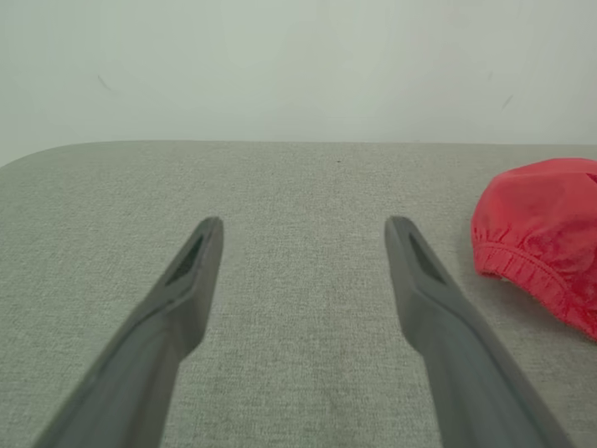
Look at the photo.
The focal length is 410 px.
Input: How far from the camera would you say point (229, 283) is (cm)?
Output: 24.8 centimeters
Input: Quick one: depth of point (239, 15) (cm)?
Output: 48.7 centimeters
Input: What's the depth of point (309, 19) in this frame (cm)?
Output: 48.6 centimeters
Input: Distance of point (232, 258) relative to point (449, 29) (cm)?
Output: 41.3 centimeters
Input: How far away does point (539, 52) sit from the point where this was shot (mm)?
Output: 499 millimeters
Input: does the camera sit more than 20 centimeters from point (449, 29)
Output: Yes
